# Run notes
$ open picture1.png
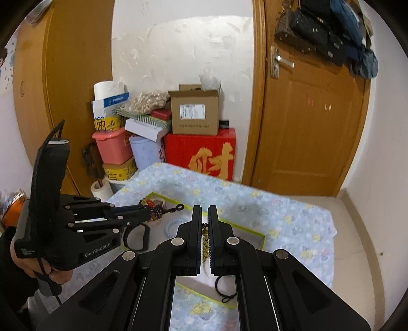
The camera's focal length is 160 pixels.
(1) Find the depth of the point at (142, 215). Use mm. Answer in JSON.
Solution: {"result_mm": 184}
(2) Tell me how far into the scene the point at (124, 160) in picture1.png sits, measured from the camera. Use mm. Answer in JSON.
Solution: {"result_mm": 868}
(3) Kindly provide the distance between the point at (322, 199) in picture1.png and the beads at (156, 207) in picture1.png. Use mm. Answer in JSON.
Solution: {"result_mm": 1358}
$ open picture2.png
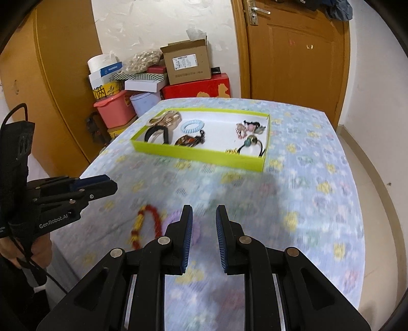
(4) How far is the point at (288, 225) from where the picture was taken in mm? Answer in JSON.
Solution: {"result_mm": 172}
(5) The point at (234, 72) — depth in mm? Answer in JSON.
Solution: {"result_mm": 863}
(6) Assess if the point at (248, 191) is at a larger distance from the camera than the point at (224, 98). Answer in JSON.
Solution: {"result": false}
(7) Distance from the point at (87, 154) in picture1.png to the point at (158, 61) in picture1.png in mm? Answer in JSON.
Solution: {"result_mm": 696}
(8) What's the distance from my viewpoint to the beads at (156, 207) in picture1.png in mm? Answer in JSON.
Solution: {"result_mm": 200}
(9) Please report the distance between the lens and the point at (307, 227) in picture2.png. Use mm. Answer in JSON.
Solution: {"result_mm": 162}
